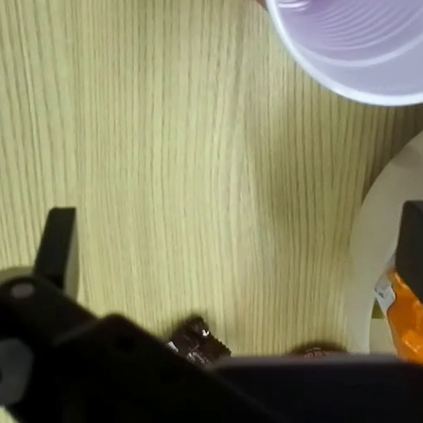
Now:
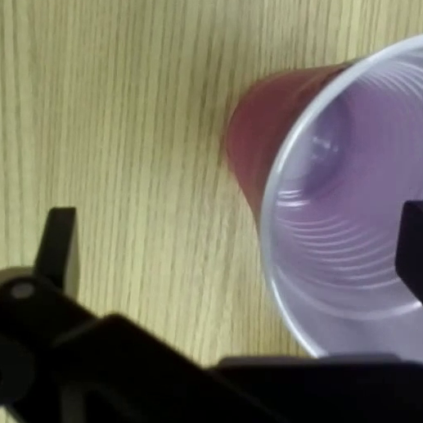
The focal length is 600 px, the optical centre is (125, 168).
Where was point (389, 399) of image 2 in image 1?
on the gripper
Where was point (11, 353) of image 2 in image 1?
on the gripper
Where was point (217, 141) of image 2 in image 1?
out of view
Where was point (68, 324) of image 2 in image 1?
on the gripper
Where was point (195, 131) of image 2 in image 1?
out of view
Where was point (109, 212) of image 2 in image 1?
[128, 29]
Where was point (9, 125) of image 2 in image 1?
out of view
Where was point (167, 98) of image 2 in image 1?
out of view
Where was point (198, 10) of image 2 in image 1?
out of view
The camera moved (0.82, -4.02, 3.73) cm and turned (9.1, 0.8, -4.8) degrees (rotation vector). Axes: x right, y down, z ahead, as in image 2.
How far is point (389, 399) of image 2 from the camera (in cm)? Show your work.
Same point in image 1: it moves with the camera, so can't triangulate
Depth by eye ~ 8.8 cm
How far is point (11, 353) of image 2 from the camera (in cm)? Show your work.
Same point in image 1: it moves with the camera, so can't triangulate
Depth by eye ~ 11.2 cm
